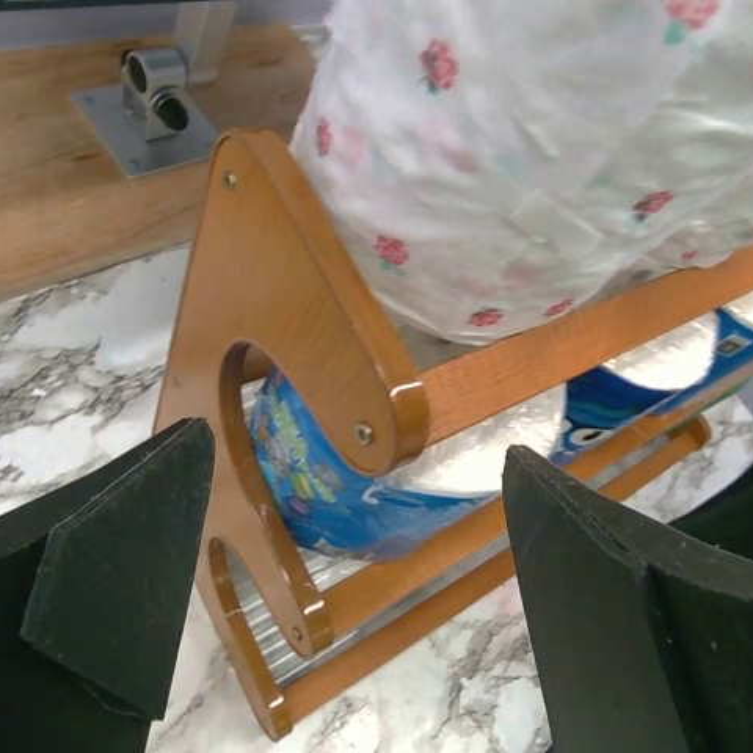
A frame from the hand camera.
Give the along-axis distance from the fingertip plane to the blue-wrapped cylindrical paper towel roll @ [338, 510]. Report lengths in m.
0.030 meters from the fingertips.

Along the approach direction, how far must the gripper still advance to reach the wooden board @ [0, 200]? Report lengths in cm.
Roughly 31.4 centimeters.

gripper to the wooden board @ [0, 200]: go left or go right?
That's left.

